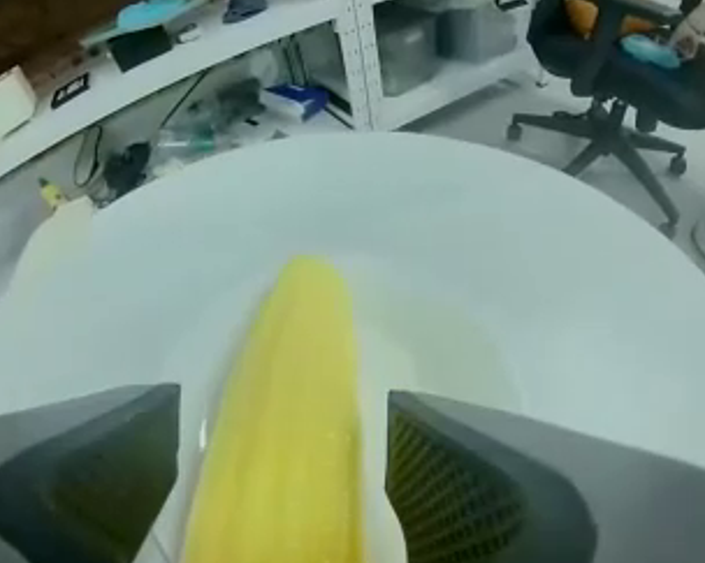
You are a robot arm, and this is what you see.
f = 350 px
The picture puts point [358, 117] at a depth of 99.3 cm.
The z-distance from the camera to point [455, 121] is 127.8 cm.
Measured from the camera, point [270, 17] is 68.1 cm away.
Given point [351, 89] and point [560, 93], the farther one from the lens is point [560, 93].
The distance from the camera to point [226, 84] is 115.6 cm.
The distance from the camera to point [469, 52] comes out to 113.5 cm.
